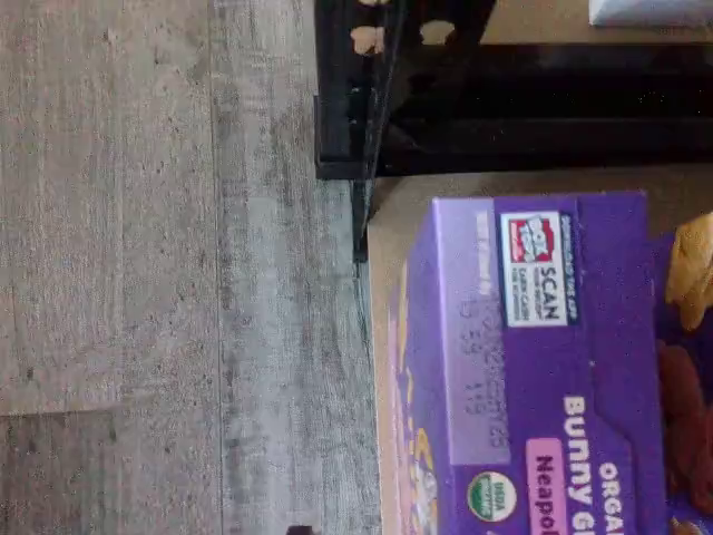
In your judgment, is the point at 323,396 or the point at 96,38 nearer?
the point at 323,396

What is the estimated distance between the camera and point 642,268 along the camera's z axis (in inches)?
5.68

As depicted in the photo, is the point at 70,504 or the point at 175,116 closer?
the point at 70,504

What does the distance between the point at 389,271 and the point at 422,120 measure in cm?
8.1

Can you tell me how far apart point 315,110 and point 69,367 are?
21.3 centimetres

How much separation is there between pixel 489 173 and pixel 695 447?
178mm

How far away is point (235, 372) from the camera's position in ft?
1.330

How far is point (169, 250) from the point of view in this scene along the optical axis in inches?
16.36

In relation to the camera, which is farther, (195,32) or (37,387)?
(195,32)

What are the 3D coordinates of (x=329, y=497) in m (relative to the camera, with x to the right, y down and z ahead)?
(-0.022, 0.128, 0.396)

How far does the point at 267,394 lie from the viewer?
0.404m

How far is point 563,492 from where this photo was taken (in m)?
0.136

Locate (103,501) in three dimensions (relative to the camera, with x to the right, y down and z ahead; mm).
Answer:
(-151, 127, 388)

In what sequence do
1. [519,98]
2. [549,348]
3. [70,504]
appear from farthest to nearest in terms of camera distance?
[70,504], [519,98], [549,348]

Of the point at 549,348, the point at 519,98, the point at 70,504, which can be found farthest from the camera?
the point at 70,504

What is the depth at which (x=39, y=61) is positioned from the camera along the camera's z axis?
1.413 feet

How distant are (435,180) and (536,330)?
8.80 inches

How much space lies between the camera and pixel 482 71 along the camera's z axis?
0.304 metres

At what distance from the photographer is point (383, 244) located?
348 mm

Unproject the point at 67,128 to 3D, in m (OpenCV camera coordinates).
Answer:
(-0.187, -0.095, 0.425)

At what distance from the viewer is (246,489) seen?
1.292 feet

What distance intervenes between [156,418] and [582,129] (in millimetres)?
282

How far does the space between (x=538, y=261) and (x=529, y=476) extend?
4.4 centimetres
